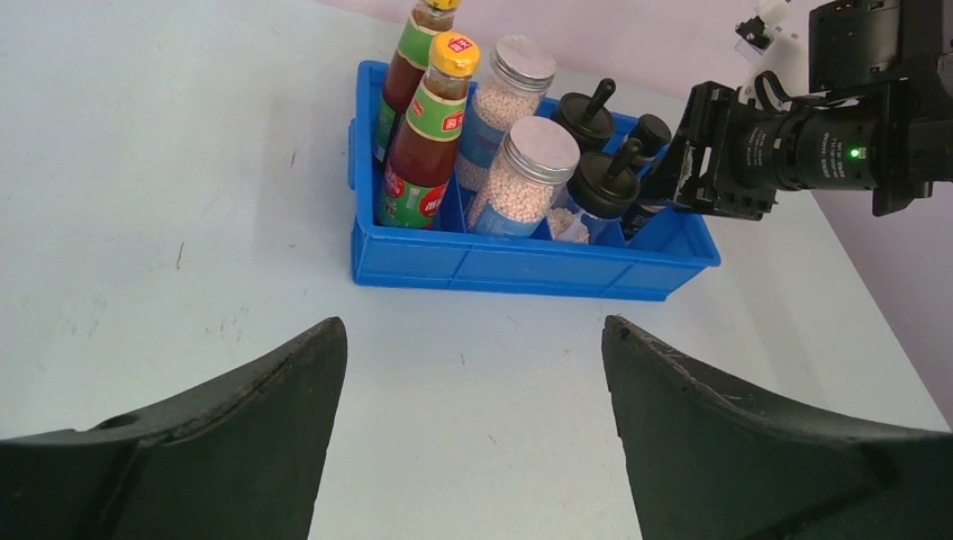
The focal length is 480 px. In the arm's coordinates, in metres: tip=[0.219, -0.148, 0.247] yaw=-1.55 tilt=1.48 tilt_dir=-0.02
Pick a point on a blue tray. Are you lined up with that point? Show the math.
Blue tray: pixel (528, 271)
Where the gripper would land if it went straight down: (359, 477)
Error right in the picture: about 0.123 m
Error up in the picture: about 0.172 m
Picture right, in the arm's axes = (cos(yaw), sin(yaw)) = (cos(-1.55), sin(-1.55)) = (0.021, -1.000)
Picture up, in the arm's axes = (-sin(yaw), cos(yaw)) = (1.000, 0.021)
Move = error right * picture right + error up * picture up = 0.123 * (0.021, -1.000) + 0.172 * (1.000, 0.021) = (0.175, -0.119) m
Target = tip + move = (0.219, -0.148) + (0.175, -0.119) = (0.394, -0.267) m
Length of the move = sqrt(0.175^2 + (-0.119)^2) = 0.212 m
Lined up (within 0.02 m)? 0.212 >= 0.02, so no
